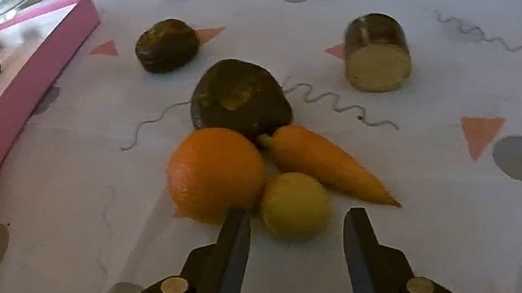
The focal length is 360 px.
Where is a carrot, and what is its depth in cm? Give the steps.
Location: (333, 166)
Endpoints: (259, 135), (384, 186)
Size in pixels = √((384 - 259)² + (186 - 135)²) = 135 px
Real size ≈ 5.8 cm
Depth = focal length × real size / size in pixels = 360 × 5.8 / 135 = 15.5 cm
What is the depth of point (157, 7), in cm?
28.4
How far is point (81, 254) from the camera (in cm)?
13.6
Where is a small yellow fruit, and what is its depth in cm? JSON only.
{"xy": [294, 204], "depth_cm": 12.5}
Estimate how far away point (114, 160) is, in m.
0.174
